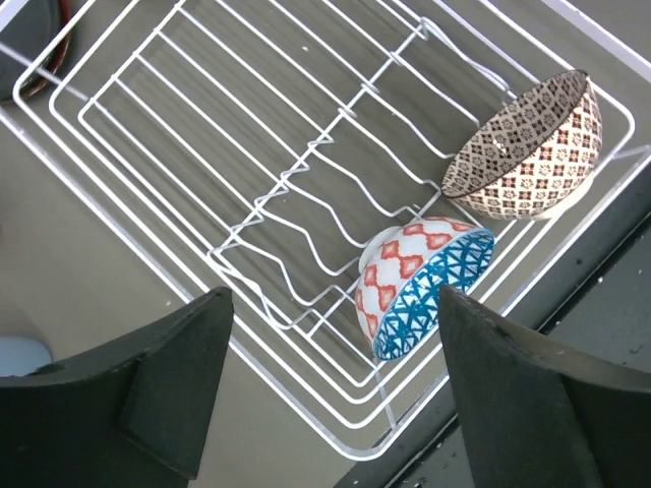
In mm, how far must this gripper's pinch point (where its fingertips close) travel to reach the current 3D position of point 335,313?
216

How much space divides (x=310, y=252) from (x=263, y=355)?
0.341ft

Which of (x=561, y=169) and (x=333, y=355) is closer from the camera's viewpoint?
(x=561, y=169)

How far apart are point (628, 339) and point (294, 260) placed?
0.298 metres

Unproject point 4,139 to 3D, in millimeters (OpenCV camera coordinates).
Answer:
(-331, -107, 399)

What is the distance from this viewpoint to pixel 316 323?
1.186 feet

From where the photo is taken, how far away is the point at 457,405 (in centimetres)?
12.3

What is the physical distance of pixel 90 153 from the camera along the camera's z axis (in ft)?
1.283

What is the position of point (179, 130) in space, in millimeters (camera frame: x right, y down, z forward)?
(-147, -111, 385)

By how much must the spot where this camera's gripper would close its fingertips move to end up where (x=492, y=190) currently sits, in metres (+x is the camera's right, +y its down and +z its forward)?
(0.100, -0.053, 0.097)

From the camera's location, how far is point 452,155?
35.9 cm

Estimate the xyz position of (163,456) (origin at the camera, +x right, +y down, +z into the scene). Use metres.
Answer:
(-0.038, 0.048, 0.090)

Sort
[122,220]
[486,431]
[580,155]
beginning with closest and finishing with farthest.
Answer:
[486,431] → [580,155] → [122,220]

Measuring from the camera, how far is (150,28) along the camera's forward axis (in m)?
0.394

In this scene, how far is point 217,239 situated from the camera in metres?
0.376

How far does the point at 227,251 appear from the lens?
37.4 cm

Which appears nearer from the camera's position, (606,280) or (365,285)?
(365,285)

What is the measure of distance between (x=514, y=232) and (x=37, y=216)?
0.458 m

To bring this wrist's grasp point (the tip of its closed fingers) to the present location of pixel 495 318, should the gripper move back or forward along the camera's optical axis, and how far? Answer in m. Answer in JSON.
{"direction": "back", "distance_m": 0.041}

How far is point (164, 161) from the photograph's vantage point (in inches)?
15.13

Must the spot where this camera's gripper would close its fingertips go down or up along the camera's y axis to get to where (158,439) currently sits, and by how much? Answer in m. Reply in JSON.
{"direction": "down", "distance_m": 0.024}

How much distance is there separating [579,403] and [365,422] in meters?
0.317

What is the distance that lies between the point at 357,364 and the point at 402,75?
0.270 meters

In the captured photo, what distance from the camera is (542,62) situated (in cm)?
36.1

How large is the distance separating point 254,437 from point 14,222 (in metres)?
0.318

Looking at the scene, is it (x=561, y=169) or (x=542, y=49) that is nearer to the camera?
(x=561, y=169)

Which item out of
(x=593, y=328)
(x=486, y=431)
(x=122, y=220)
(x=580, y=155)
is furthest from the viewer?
(x=122, y=220)
